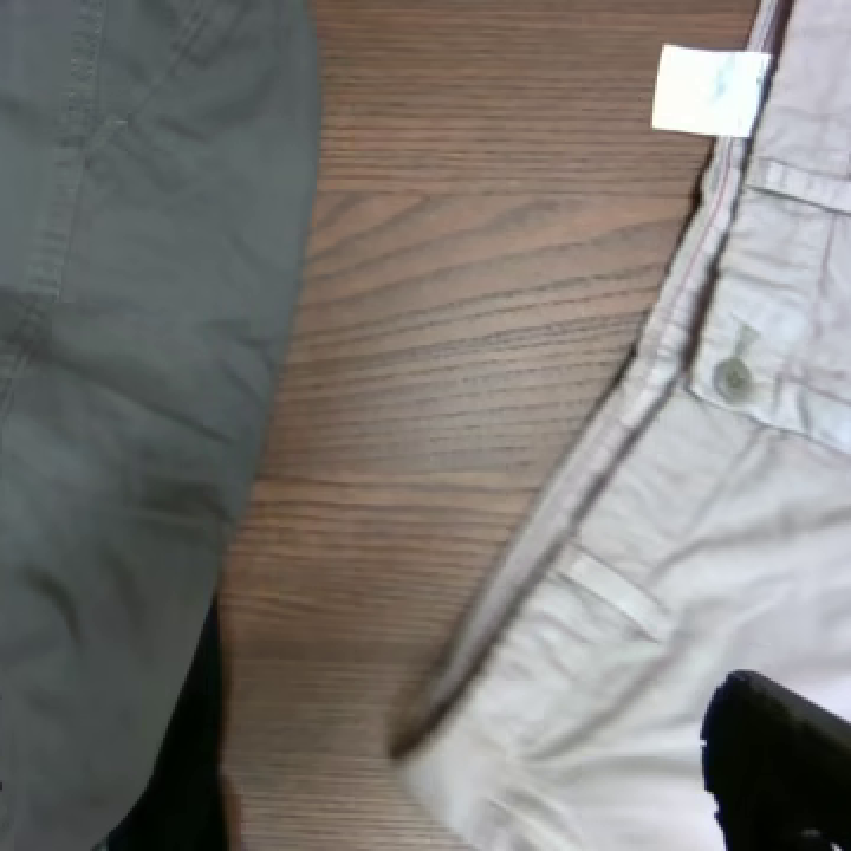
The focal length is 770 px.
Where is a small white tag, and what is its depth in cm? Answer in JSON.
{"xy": [710, 86], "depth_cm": 33.1}
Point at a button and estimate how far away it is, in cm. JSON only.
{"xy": [729, 377], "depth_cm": 33.0}
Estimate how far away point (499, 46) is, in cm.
33.3
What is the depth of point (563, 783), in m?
0.331
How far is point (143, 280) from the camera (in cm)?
30.2
